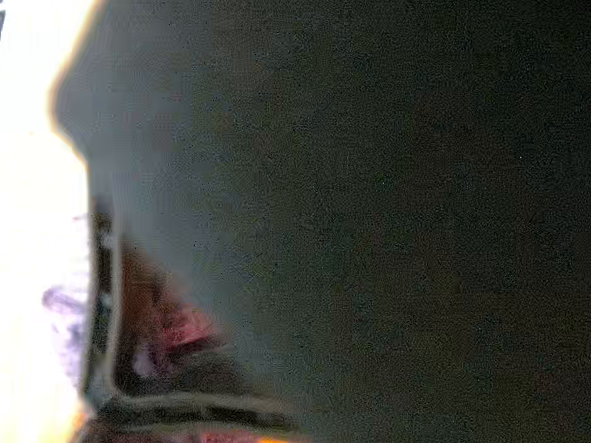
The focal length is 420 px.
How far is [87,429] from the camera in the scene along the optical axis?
0.084 m

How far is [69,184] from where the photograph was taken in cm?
9.4

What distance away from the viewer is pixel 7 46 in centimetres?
8.4

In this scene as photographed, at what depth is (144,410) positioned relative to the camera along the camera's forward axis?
0.087 meters

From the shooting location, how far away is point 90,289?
0.087m

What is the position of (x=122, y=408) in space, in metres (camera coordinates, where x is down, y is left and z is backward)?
(0.038, 0.038, -0.091)

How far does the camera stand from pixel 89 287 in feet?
0.298

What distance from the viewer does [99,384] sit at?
0.304ft

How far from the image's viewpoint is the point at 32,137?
88mm

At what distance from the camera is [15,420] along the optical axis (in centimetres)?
9.2

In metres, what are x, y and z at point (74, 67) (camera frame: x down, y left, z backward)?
(-0.016, 0.025, -0.044)
